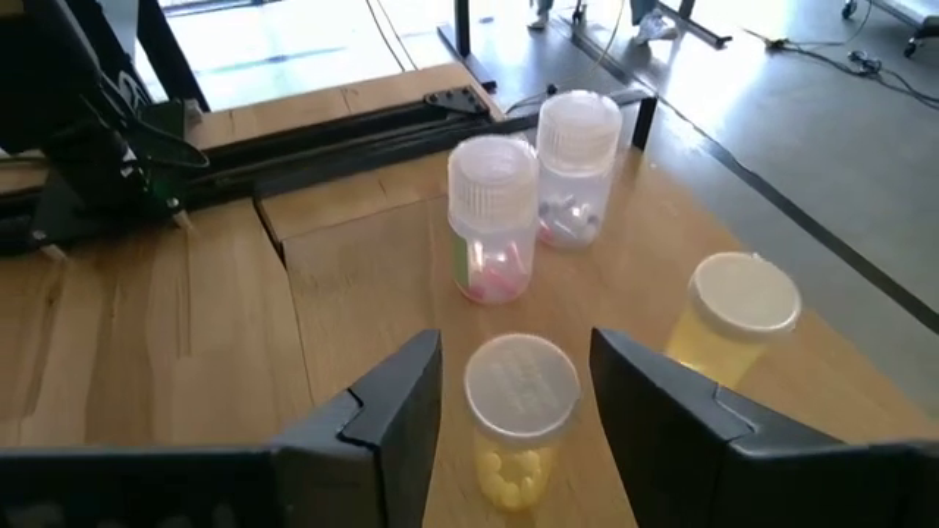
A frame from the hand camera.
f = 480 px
The horizontal and vertical correction to target the white cap near 520,379 is 0.1 cm left and 0.7 cm down.
Seen from the camera, the white cap near 520,379 lies at a depth of 10.8 cm.
